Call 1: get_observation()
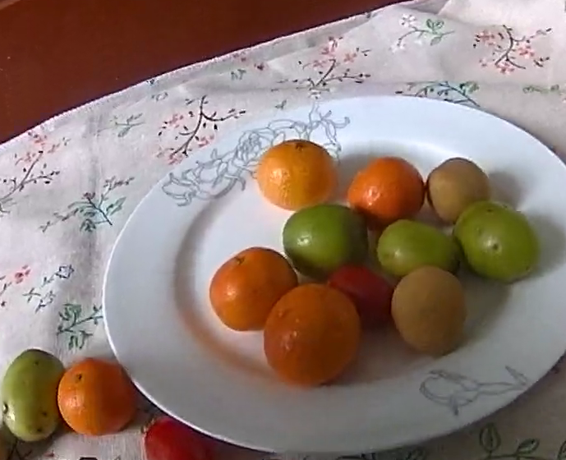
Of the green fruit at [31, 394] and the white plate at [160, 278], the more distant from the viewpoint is the white plate.
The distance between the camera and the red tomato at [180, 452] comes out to eighteen centimetres.
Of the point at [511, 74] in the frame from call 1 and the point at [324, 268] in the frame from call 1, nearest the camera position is the point at [324, 268] in the frame from call 1.
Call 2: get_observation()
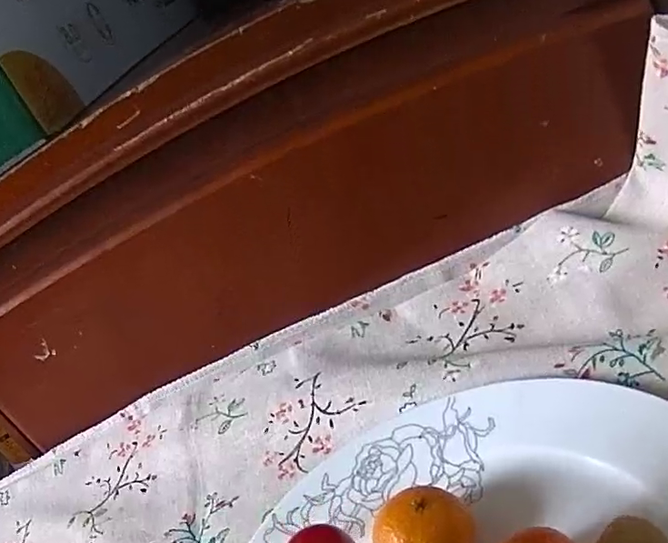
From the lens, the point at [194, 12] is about fifty-three centimetres away.
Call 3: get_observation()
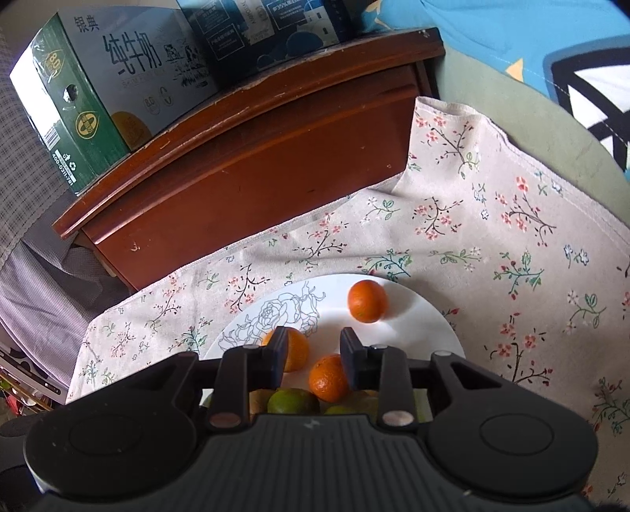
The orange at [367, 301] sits nineteen centimetres from the camera.
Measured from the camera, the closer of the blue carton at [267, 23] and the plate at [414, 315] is the plate.
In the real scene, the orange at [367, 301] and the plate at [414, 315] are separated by three centimetres, point to point.
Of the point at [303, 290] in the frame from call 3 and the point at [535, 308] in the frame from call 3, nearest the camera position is the point at [535, 308] in the frame from call 3.
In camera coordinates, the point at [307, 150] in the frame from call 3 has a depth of twenty-seven centimetres.
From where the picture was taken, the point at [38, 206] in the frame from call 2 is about thirty centimetres away.
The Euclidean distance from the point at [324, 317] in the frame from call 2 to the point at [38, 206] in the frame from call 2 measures fifteen centimetres.
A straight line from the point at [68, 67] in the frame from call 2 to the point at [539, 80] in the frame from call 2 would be twenty-three centimetres long.
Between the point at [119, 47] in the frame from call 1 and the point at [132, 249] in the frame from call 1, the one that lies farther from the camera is the point at [119, 47] in the frame from call 1.
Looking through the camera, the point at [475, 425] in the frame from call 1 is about eighteen centimetres away.
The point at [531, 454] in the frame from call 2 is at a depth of twenty-three centimetres.
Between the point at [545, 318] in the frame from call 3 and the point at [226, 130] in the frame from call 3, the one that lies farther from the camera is the point at [226, 130] in the frame from call 3.
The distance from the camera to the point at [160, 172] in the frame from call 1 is thirty-three centimetres.
